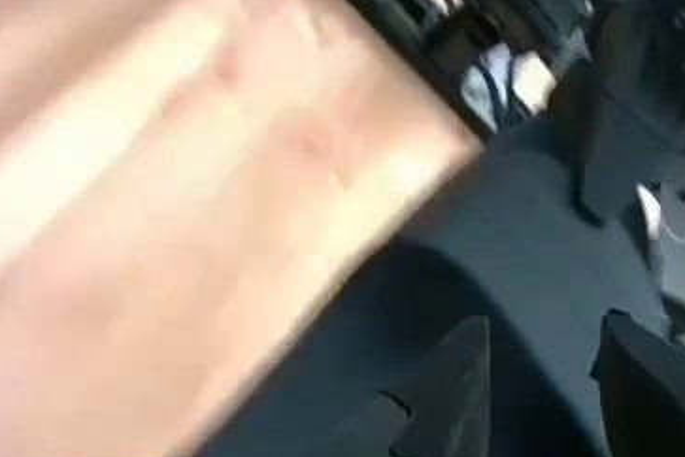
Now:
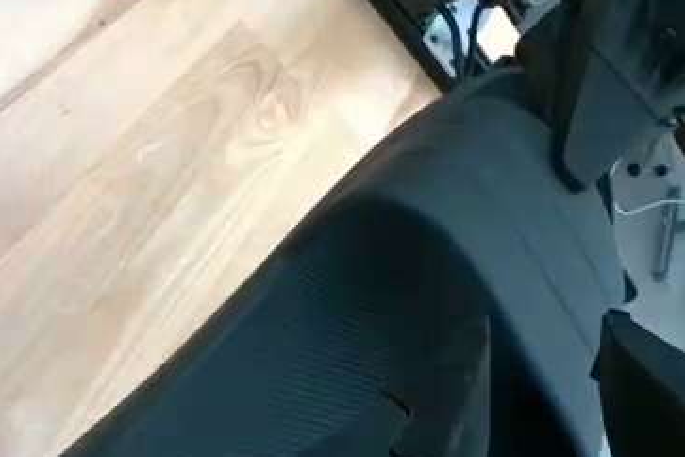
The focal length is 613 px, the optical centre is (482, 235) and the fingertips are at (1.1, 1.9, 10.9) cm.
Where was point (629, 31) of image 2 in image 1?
[641, 73]
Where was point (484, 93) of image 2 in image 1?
[514, 144]
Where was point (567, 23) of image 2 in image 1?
[586, 72]
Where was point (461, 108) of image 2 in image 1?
[492, 159]
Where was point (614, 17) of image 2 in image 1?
[624, 63]
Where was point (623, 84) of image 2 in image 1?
[638, 123]
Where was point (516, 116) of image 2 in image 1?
[538, 162]
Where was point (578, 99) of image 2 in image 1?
[594, 142]
